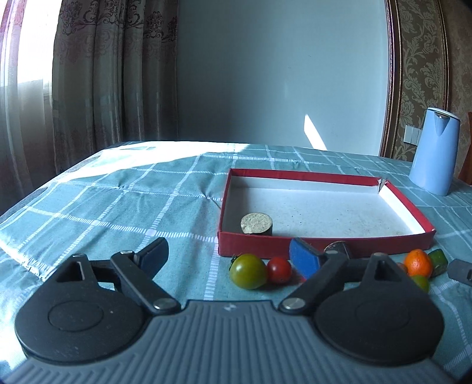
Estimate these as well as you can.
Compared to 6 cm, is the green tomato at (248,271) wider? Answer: No
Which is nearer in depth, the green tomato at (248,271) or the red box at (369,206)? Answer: The green tomato
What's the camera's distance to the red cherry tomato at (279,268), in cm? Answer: Approximately 19.1 cm
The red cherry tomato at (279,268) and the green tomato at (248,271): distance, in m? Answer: Approximately 0.032 m
